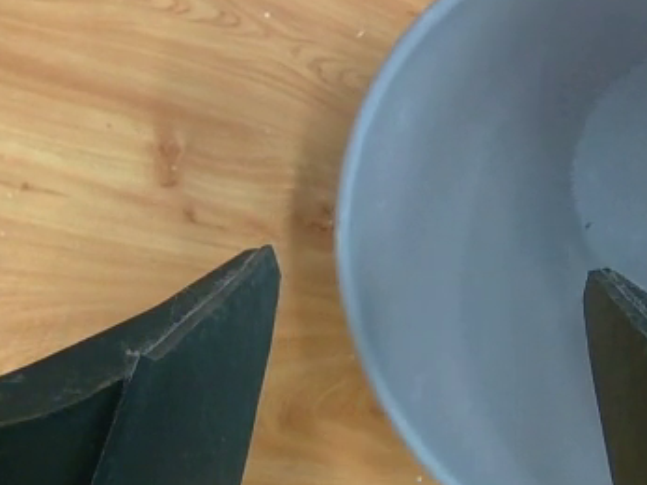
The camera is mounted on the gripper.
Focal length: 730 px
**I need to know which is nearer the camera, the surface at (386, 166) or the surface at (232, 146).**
surface at (386, 166)

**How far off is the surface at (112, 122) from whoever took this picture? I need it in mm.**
386

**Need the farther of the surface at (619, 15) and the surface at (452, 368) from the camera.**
surface at (452, 368)

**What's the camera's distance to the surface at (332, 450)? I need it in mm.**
389

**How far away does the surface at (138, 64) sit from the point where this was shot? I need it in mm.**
401

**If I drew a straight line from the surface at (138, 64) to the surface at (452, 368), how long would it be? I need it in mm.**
238

